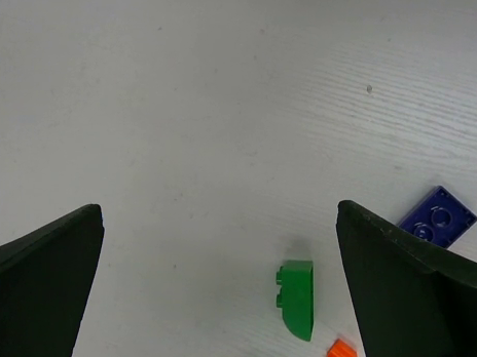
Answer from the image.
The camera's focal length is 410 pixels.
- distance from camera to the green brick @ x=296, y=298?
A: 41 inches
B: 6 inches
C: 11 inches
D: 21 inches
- C
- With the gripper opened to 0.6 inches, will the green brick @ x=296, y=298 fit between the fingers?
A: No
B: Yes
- A
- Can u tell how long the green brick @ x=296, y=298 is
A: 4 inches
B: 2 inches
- B
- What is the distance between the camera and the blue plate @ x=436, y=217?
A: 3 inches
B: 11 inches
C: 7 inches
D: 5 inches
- B
